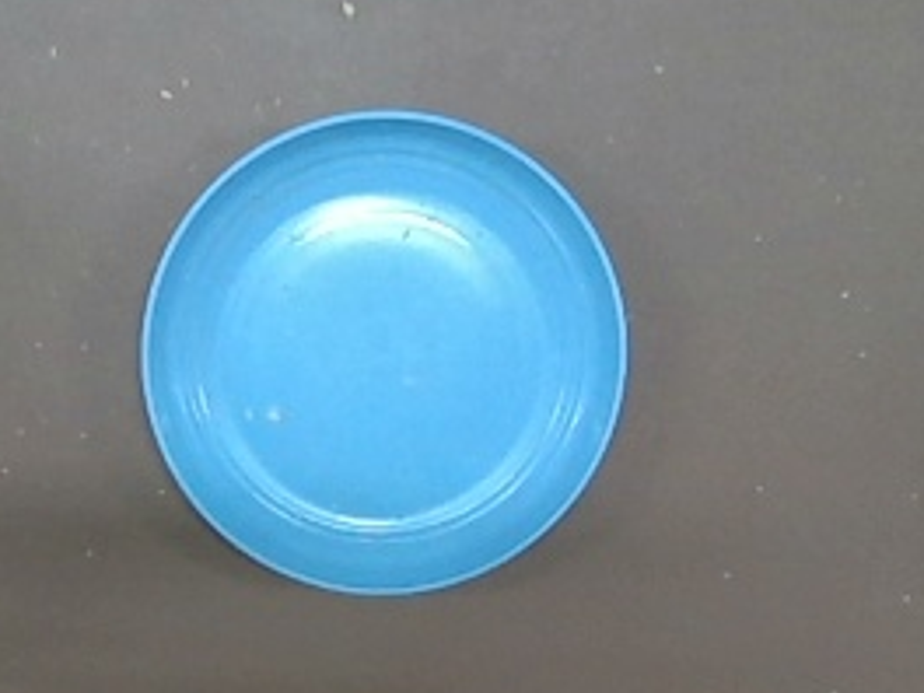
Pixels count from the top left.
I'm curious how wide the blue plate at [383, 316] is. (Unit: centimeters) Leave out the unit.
19.8
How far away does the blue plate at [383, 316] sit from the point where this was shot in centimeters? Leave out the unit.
57.0
